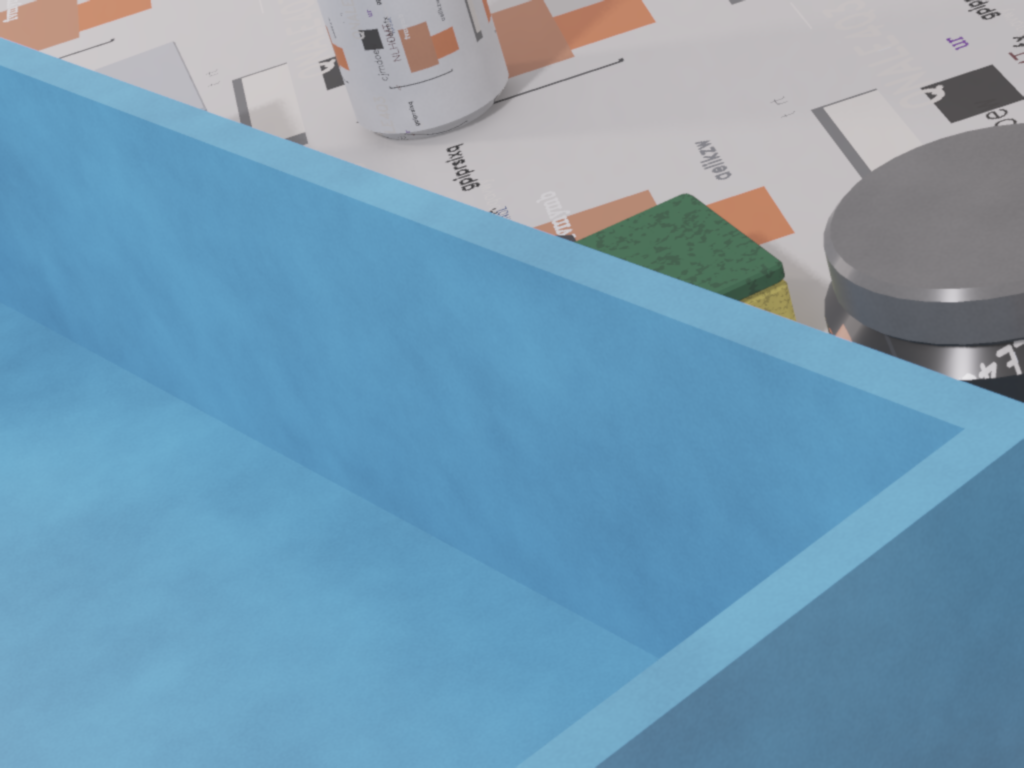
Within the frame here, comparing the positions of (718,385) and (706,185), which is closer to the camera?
(718,385)

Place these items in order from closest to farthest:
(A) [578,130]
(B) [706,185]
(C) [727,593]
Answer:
(C) [727,593] < (B) [706,185] < (A) [578,130]

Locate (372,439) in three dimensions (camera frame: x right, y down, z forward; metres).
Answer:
(-0.040, 0.016, 0.694)

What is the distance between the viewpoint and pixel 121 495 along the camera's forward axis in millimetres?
762

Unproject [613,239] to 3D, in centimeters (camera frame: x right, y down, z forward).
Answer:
(3.2, -4.5, 75.7)

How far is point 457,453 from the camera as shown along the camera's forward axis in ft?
2.142

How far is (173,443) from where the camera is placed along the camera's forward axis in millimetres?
781

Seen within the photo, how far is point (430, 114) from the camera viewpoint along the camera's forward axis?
922 mm

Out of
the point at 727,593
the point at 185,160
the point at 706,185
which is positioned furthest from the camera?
the point at 706,185

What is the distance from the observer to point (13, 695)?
2.247ft

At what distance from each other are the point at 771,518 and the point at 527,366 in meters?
0.084

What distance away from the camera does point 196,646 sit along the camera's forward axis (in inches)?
26.82

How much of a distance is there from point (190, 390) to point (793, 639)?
1.293 ft

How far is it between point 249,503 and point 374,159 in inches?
9.01

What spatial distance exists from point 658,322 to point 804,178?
304mm

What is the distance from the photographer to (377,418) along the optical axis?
0.683m

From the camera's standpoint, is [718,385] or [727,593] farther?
[727,593]

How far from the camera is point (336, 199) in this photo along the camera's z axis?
63.0 cm

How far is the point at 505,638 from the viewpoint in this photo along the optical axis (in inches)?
25.43

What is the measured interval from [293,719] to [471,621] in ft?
0.180

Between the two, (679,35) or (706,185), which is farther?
(679,35)

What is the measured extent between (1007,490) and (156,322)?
15.30 inches

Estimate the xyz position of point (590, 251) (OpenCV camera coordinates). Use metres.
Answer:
(0.018, -0.031, 0.563)
